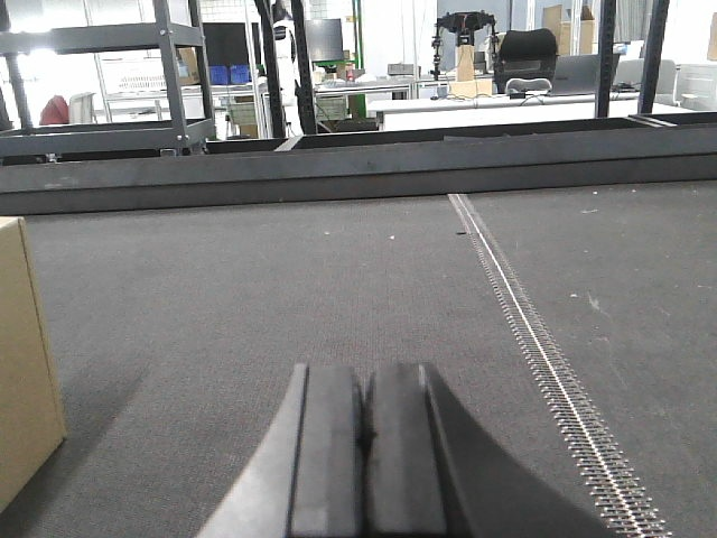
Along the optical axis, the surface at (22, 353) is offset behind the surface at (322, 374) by 0.224 metres.
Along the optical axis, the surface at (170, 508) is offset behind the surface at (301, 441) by 0.207 metres.
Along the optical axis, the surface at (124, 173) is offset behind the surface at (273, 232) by 0.166 metres.
